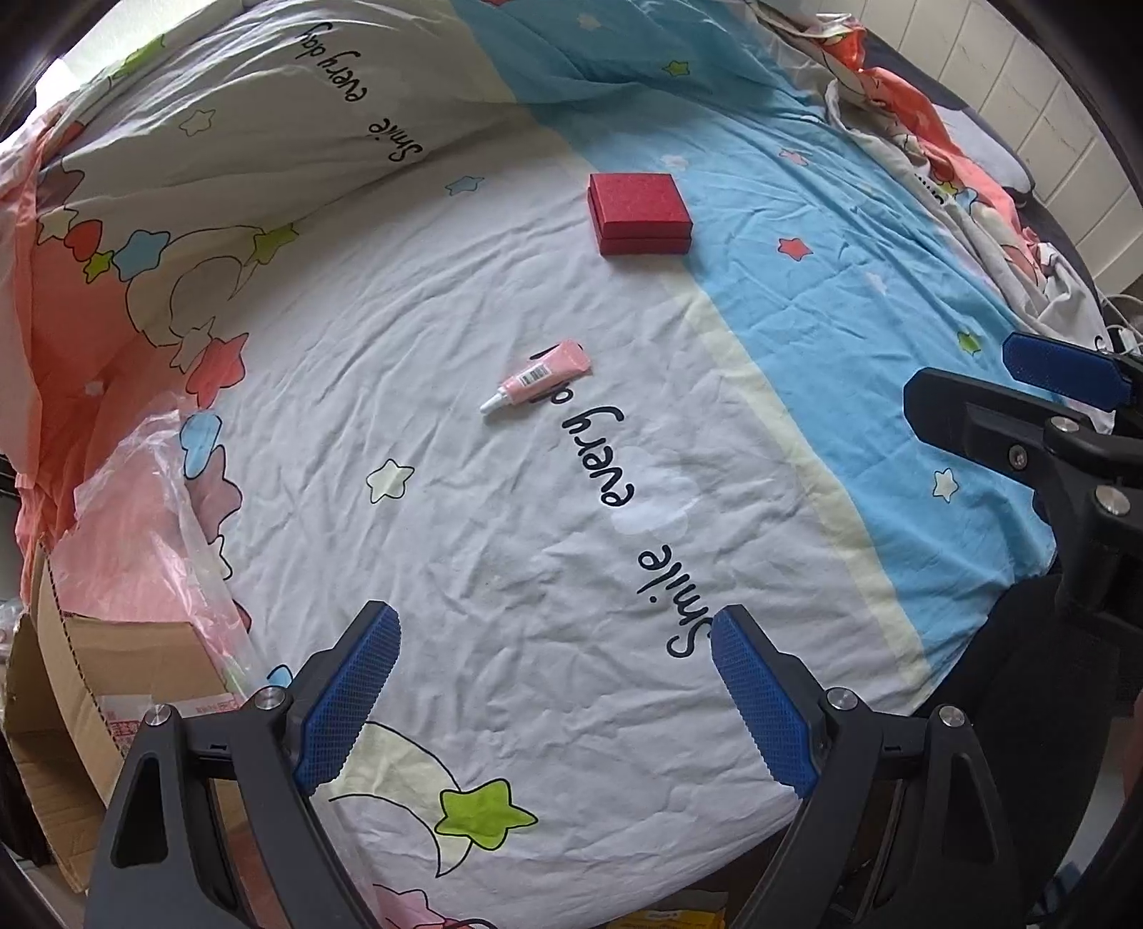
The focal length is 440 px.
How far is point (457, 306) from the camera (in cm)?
29.4
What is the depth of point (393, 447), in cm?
27.1
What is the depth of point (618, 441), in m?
0.26
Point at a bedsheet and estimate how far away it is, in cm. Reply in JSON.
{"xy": [315, 217], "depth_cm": 33.7}
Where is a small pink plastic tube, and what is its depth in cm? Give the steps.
Pixel: (565, 362)
Edges: (492, 396), (585, 352)
Apparent size = √((585 - 492)² + (396 - 352)²) = 103 px
True size ≈ 6.7 cm
Distance = focal length × true size / apparent size = 440 × 6.7 / 103 = 28.6 cm
